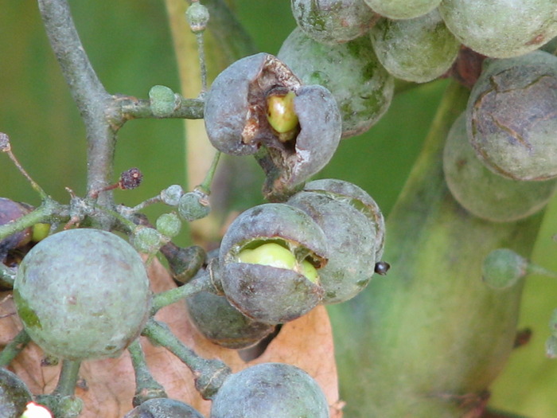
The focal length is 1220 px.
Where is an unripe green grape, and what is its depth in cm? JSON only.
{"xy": [82, 294], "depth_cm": 10.9}
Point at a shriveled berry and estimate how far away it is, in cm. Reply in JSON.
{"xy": [255, 126], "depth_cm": 12.3}
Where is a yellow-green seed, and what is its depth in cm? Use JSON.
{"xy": [278, 259], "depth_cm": 11.7}
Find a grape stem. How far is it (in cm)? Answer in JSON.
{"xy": [190, 359], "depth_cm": 12.3}
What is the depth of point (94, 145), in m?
0.13
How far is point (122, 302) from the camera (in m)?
0.11
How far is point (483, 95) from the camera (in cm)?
13.8
